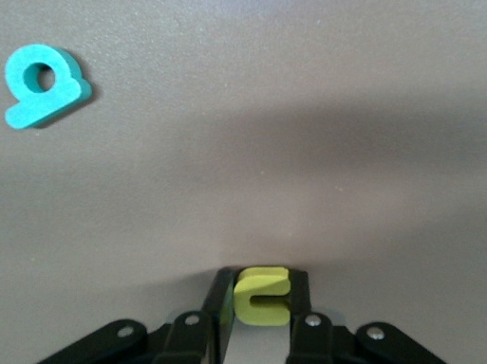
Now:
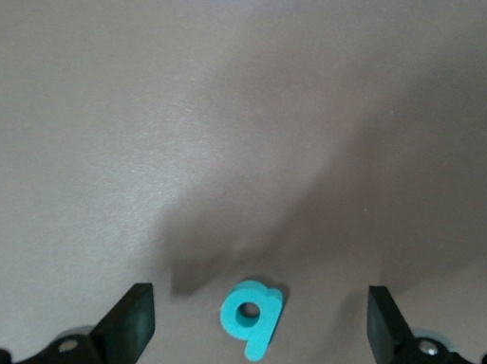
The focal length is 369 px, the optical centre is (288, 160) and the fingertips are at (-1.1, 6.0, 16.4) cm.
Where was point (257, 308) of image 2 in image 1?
[53, 81]
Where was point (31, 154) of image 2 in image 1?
out of view
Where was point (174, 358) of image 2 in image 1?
out of view
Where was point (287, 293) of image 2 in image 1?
[96, 94]
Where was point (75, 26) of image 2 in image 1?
out of view
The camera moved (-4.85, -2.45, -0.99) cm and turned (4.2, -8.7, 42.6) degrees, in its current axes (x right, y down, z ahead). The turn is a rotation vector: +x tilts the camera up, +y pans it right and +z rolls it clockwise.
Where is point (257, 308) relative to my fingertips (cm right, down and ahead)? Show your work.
Match in image 1: (53, 81)
Lens distortion: small
Without the rotation = (53, 81) rotated by (-4.2, 8.7, -42.6) degrees = (138, 258)
Shift in x = 138 - 257 = -119 px
Pixels from centre = 138 - 288 = -150 px
Depth = (focal length * move right - pixels from centre * move ahead) / shift = (369 * (-4.85) - (-150) * (-0.99)) / (-119) = (-1789.65 - 148.5) / (-119) = -1938.15 / (-119) = 16.3 cm
Right of the camera = (x - centre x) * depth / focal length = (257 - 288) * 16.3 / 369 = -1.4 cm
Down from the camera = (y - centre y) * depth / focal length = (308 - 160) * 16.3 / 369 = 6.5 cm
Offset = (right, down, depth) - fingertips = (-1.4, 6.5, 16.3) - (-1.1, 6.0, 16.4) = (-0.3, 0.5, -0.1) cm
Between the fingers? yes
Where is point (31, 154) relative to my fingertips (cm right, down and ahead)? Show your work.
Match in image 1: out of view, so can't triangulate
Depth ~ 15.9 cm
Right of the camera = (x - centre x) * depth / focal length = (31 - 288) * 15.9 / 369 = -11.1 cm
Down from the camera = (y - centre y) * depth / focal length = (154 - 160) * 15.9 / 369 = -0.3 cm
Offset = (right, down, depth) - fingertips = (-11.1, -0.3, 15.9) - (-1.1, 6.0, 16.4) = (-10.0, -6.3, -0.5) cm
Between the fingers? no
